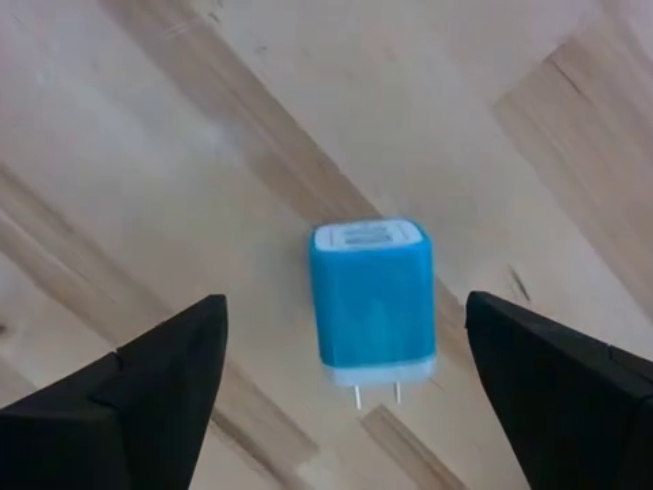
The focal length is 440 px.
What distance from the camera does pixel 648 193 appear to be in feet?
0.47

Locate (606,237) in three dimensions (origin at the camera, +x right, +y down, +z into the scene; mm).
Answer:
(91, -2, 146)

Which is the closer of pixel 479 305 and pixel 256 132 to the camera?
pixel 479 305

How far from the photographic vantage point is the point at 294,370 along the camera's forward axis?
0.519ft

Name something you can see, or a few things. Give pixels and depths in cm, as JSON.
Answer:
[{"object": "bench", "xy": [86, 162], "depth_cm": 13.7}, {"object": "small blue plug adapter", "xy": [373, 296], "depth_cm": 11.6}]

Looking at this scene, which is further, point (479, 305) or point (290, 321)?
point (290, 321)

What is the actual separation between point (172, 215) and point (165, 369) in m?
0.08

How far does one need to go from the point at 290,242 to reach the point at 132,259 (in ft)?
0.17

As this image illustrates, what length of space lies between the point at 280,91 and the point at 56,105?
0.07m

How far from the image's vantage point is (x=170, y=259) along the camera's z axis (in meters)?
0.15

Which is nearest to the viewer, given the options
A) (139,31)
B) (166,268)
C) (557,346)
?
(557,346)

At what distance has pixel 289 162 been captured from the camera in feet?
0.45

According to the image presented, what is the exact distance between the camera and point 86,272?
0.15 metres

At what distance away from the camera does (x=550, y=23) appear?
0.13m

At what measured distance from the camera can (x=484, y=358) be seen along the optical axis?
0.10 m

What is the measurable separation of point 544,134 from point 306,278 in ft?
0.29

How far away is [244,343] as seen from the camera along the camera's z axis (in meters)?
0.15

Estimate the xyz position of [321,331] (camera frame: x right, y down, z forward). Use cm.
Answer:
(-0.1, 2.4, 12.2)
